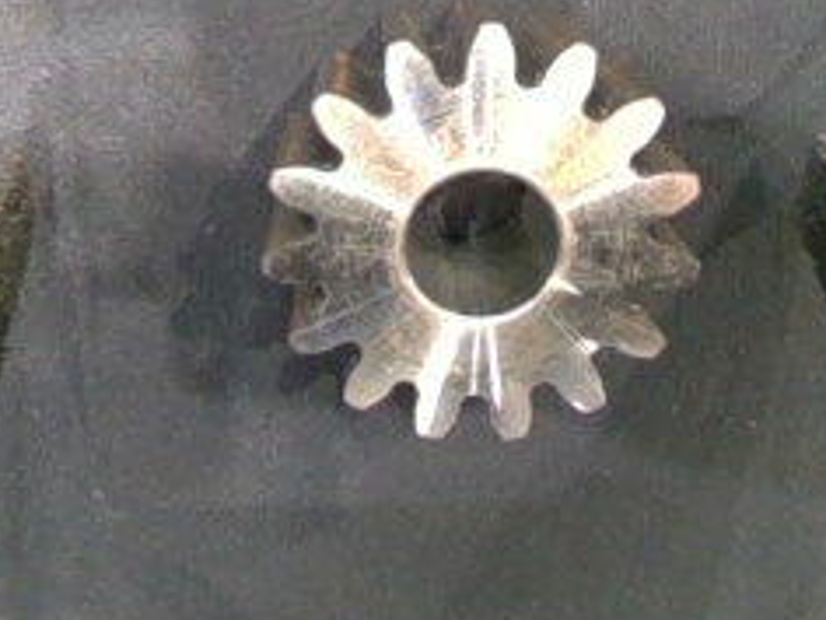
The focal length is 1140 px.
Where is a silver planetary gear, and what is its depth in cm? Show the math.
Pixel: (414, 278)
Edges: (276, 218), (678, 236)
Size in pixels = √((678 − 276)² + (236 − 218)²) = 402 px
Actual size ≈ 3.9 cm
Distance = focal length × actual size / size in pixels = 1140 × 3.9 / 402 = 11.1 cm
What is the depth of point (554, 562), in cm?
14.7
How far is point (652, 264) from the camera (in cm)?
11.0
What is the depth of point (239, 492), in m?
0.14
